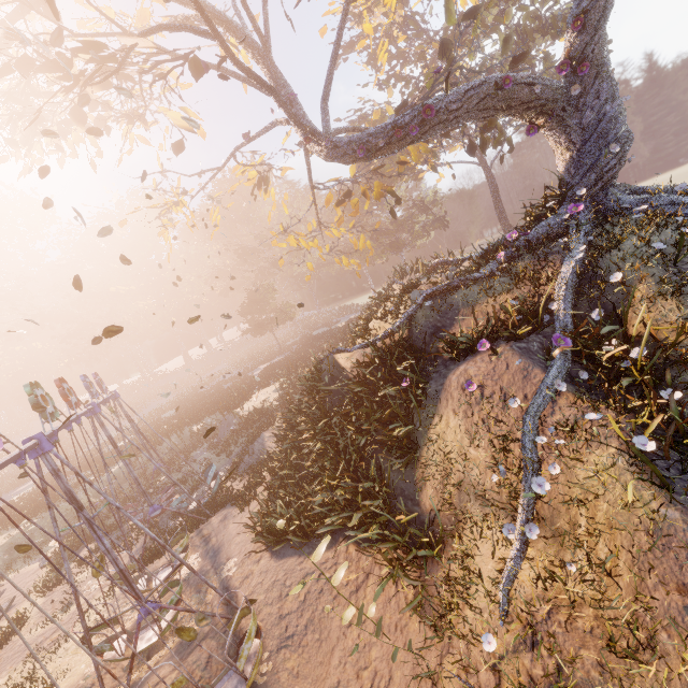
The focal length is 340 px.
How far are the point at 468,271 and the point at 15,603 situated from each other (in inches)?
905

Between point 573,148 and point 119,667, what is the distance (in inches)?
770

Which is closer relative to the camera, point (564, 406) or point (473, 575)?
point (473, 575)

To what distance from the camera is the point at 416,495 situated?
8.41 m

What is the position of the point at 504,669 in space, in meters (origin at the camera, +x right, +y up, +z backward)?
(2.18, -4.41, -4.66)

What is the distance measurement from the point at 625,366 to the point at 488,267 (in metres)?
5.62

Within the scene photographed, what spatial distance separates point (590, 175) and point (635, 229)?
2592mm

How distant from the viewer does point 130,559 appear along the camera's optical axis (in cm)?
1263

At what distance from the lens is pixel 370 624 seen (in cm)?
725

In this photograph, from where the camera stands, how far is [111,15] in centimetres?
1844

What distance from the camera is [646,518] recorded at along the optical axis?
15.6 feet

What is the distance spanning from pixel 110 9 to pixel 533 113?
22.1 metres

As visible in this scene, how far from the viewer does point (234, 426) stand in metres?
23.4

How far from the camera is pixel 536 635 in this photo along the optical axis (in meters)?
4.64

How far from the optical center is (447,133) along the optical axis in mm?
16516

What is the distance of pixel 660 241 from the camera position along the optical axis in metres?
7.86

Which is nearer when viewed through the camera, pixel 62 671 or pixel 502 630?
pixel 502 630

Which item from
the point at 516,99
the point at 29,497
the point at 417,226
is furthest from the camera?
the point at 417,226

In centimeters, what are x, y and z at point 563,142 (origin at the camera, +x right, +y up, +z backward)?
(673, 617, -1052)

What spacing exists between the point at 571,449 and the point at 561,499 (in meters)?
0.83

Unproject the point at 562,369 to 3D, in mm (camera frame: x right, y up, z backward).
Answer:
(4541, -524, -7141)

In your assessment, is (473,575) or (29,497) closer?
(473,575)

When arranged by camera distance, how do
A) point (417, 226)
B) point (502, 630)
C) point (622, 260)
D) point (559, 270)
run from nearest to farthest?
point (502, 630), point (622, 260), point (559, 270), point (417, 226)
